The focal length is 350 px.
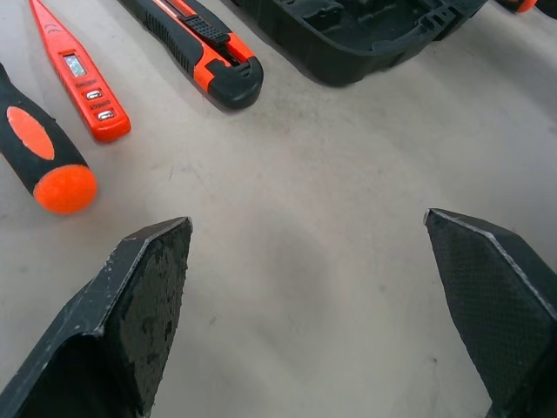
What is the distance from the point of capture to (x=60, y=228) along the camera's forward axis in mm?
128

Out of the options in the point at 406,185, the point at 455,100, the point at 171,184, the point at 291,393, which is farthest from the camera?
the point at 455,100

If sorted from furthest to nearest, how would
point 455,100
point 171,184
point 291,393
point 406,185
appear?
point 455,100
point 406,185
point 171,184
point 291,393

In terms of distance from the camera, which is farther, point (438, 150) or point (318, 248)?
point (438, 150)

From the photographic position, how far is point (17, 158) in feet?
0.420

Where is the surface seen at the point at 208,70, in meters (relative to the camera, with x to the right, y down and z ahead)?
(-0.037, -0.073, 0.180)

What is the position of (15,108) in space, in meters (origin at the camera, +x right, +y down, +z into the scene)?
(-0.106, -0.041, 0.136)

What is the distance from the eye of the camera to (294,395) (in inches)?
4.88

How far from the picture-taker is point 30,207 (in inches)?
5.05

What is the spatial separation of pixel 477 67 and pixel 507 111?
0.046 metres

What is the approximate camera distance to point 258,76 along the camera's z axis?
184 mm

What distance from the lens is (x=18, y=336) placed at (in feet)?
0.359

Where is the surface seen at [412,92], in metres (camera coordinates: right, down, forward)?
(0.090, -0.080, 0.233)

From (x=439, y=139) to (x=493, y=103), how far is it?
0.266ft

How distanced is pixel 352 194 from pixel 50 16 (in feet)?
0.579

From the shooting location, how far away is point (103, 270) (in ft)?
0.214

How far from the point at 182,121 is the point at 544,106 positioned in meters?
0.290

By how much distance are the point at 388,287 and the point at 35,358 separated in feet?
0.444

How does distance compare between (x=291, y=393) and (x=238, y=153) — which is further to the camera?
(x=238, y=153)

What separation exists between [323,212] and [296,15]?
0.405 feet

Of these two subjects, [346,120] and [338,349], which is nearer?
[338,349]

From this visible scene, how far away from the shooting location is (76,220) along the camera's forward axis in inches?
5.15

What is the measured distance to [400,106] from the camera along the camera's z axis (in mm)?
223
